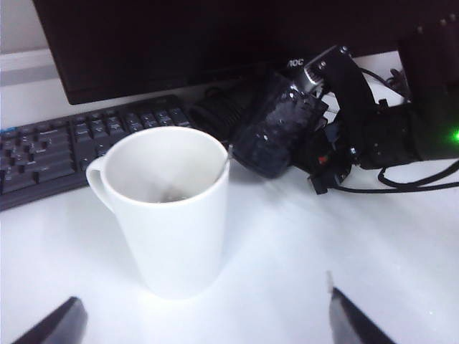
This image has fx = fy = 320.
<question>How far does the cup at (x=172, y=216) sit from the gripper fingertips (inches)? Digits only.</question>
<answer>4.1</answer>
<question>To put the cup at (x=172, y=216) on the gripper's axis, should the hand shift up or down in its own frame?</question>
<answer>down</answer>
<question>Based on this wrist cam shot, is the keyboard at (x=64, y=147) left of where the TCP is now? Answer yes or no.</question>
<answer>Yes.</answer>
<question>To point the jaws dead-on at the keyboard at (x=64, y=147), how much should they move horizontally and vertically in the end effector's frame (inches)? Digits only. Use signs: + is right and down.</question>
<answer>(-7.7, 3.2)</answer>
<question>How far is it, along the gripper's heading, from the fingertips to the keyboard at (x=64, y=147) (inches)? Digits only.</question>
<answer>11.3</answer>
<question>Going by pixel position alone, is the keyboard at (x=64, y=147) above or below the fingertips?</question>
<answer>Above.</answer>
